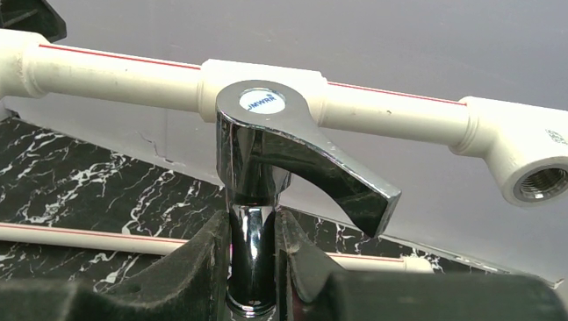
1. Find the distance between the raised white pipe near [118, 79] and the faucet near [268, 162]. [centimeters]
11.9 cm
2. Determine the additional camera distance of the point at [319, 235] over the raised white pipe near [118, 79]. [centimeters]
46.4 cm
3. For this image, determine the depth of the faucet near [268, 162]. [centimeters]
11.4 cm
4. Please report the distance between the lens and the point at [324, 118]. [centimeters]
20.4 cm
